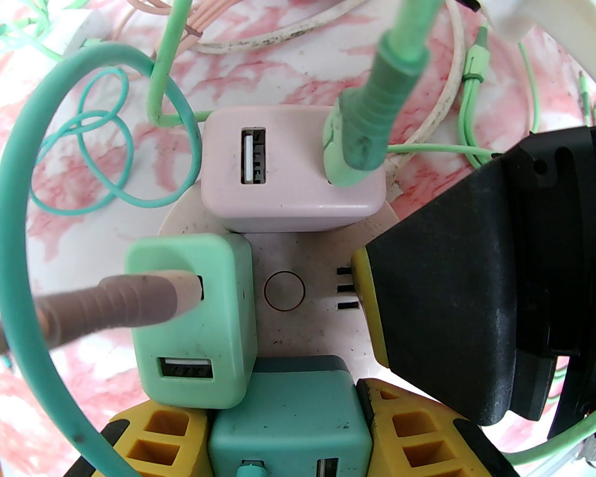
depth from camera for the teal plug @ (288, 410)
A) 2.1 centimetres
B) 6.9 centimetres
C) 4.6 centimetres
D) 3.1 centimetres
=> B) 6.9 centimetres
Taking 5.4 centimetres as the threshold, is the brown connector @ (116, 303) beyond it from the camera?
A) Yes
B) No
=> B) No
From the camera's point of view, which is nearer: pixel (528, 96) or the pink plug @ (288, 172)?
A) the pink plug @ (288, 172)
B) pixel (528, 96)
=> A) the pink plug @ (288, 172)
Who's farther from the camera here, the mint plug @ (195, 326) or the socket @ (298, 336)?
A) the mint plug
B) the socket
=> B) the socket
